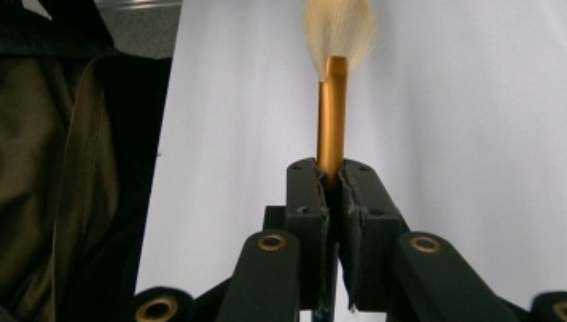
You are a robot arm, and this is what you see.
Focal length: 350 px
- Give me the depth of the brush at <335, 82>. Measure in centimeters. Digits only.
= 9
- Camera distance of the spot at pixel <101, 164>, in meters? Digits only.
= 0.33
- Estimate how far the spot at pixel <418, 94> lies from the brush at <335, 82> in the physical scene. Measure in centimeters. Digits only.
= 15
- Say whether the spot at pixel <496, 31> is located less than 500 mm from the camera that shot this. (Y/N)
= Y.
